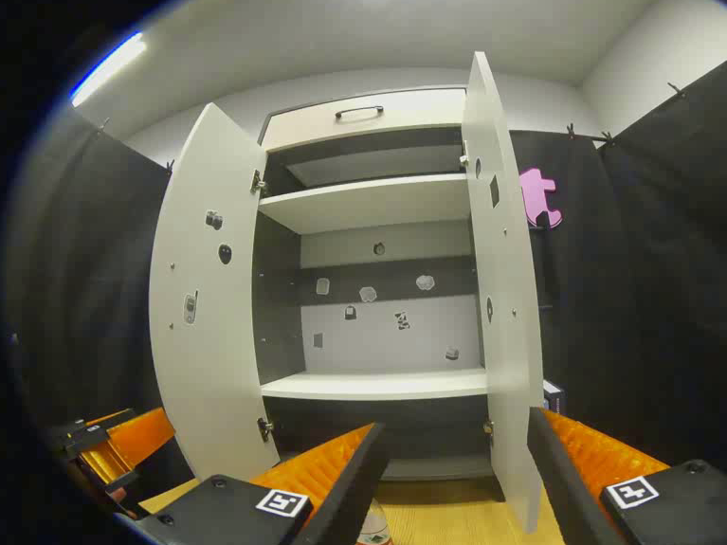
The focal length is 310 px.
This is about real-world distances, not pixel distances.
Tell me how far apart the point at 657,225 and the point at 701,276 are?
29.4 cm

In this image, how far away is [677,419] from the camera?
1.613 ft

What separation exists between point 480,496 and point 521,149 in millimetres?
1371

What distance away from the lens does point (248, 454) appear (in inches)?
18.28

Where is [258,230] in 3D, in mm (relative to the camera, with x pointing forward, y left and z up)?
(667, 248, 109)

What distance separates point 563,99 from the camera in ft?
5.112

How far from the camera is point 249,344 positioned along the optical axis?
23.02 inches

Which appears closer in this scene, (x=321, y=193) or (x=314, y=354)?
(x=321, y=193)

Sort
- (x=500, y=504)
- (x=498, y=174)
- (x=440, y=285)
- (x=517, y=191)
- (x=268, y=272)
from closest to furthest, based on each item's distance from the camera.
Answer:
(x=517, y=191)
(x=498, y=174)
(x=500, y=504)
(x=268, y=272)
(x=440, y=285)

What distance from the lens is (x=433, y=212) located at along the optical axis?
2.521ft

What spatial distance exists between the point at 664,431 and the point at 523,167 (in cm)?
134.4

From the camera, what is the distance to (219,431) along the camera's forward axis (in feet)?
1.356

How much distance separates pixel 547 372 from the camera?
0.827m

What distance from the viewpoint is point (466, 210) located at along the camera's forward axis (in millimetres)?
762

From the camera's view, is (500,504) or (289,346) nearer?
(500,504)

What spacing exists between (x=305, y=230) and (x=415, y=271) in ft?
1.148

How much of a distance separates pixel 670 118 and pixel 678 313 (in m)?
0.896

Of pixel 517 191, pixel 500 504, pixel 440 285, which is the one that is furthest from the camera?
pixel 440 285

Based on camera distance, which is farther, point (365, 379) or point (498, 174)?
point (365, 379)

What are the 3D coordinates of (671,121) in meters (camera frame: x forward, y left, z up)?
(0.546, -1.086, 0.729)

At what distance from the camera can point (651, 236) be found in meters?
0.730

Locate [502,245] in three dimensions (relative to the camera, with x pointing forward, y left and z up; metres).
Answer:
(0.330, -0.164, 0.039)

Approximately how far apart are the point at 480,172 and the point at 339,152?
15.97 inches
